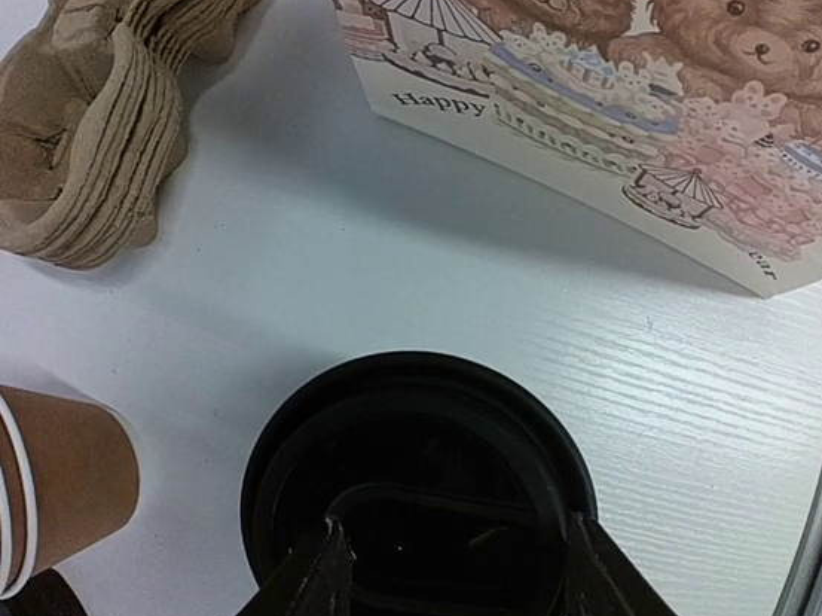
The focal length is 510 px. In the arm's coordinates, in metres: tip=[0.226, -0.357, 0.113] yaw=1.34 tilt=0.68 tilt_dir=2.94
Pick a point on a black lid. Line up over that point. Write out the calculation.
Black lid: pixel (451, 476)
Going straight down, the gripper lands at: (461, 538)
Error right in the picture ~ -0.002 m
Error up in the picture ~ 0.014 m
Picture right, in the arm's axes = (cos(yaw), sin(yaw)) = (cos(1.34), sin(1.34)) = (0.229, 0.973)
Picture up, in the arm's axes = (-sin(yaw), cos(yaw)) = (-0.973, 0.229)
Move = error right * picture right + error up * picture up = -0.002 * (0.229, 0.973) + 0.014 * (-0.973, 0.229) = (-0.014, 0.001) m
Goal = tip + move = (0.226, -0.357) + (-0.014, 0.001) = (0.212, -0.356) m
Length of the move = sqrt((-0.014)**2 + 0.001**2) = 0.014 m
Lined up already (within 0.02 m)? 0.014 < 0.02, so yes
